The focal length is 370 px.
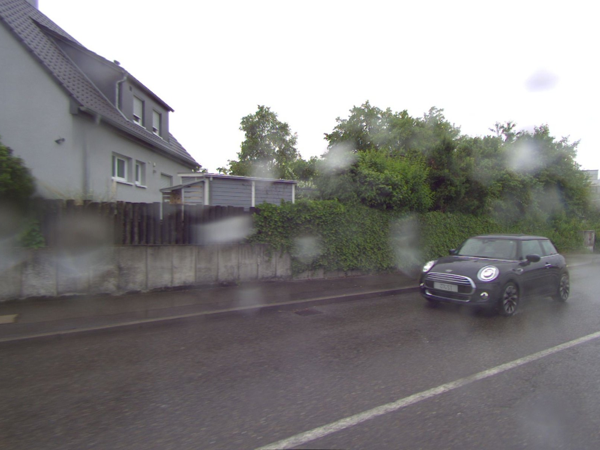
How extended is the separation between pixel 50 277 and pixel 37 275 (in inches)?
8.0

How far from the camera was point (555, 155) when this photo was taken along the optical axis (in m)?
27.0

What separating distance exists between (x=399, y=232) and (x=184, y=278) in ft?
21.3

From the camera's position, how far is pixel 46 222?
6633 mm

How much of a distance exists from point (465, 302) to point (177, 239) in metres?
5.96

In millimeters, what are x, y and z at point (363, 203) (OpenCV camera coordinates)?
(1832, -597, 10630)

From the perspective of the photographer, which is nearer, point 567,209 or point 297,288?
point 297,288

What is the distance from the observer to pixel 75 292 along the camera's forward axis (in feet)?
22.4

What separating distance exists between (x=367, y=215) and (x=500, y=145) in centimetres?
1086

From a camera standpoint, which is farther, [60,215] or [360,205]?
[360,205]

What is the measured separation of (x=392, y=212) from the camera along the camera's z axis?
447 inches

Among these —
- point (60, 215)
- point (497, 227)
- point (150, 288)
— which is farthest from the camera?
point (497, 227)

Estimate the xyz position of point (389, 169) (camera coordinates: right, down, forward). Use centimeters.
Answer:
(278, -167, 1145)

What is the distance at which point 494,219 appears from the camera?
1506 cm

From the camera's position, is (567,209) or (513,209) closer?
(513,209)

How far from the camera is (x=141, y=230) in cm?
748

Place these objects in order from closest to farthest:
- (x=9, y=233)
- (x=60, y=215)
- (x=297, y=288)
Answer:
(x=9, y=233)
(x=60, y=215)
(x=297, y=288)

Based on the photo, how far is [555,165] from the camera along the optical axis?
2631cm

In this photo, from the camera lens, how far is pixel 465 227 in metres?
13.7

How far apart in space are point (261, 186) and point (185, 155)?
9.40 metres

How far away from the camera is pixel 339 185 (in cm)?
1037

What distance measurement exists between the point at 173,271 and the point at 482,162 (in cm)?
1377

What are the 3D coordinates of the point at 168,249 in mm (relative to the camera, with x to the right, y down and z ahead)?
(-2705, 483, 7685)
